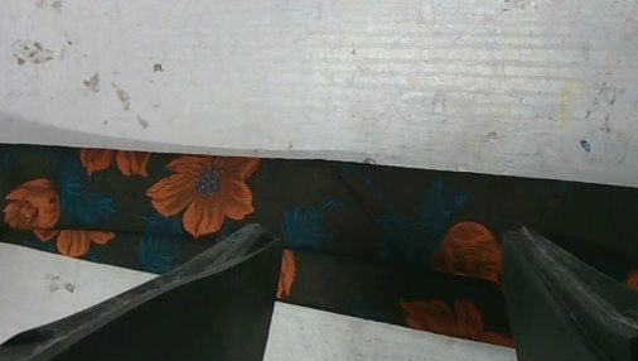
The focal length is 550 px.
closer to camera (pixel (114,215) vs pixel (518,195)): Pixel (518,195).
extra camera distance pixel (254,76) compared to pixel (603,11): 5 cm.
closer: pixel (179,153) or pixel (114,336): Pixel (114,336).
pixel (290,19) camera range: 20 cm.
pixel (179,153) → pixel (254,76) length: 4 cm.
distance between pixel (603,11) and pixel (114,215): 19 cm.
